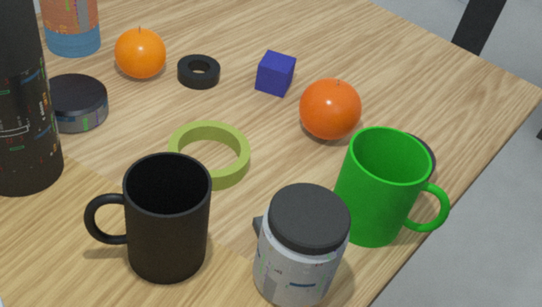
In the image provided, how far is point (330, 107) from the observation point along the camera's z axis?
0.64m

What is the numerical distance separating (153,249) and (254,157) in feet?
0.73

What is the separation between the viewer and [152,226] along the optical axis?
0.44 m

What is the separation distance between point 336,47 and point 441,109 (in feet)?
0.67

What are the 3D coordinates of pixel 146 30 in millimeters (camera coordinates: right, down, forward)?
(-171, -169, 707)

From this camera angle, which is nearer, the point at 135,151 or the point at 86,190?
the point at 86,190

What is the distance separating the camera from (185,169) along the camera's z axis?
49.8 centimetres

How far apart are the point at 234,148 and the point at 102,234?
0.21 meters

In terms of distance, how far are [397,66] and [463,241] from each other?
103.2 cm

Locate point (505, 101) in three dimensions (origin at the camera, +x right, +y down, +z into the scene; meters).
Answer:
(0.377, -0.084, 0.826)

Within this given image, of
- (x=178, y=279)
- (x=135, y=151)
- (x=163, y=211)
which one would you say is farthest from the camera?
(x=135, y=151)

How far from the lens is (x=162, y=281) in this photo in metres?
0.50

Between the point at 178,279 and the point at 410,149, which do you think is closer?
the point at 178,279

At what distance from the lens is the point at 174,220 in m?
0.44

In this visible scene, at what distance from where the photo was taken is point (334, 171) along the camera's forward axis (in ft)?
2.15

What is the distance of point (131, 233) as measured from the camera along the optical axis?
1.535 feet

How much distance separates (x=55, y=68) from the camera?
2.367ft

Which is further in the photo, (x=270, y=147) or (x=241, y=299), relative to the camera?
(x=270, y=147)

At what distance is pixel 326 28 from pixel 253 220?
1.535ft

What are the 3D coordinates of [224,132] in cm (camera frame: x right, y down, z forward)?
(-5.9, -2.6, 64.9)

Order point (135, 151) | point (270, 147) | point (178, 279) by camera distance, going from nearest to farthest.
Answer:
point (178, 279) → point (135, 151) → point (270, 147)

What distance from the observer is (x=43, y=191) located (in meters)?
0.56

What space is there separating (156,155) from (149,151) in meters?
0.15
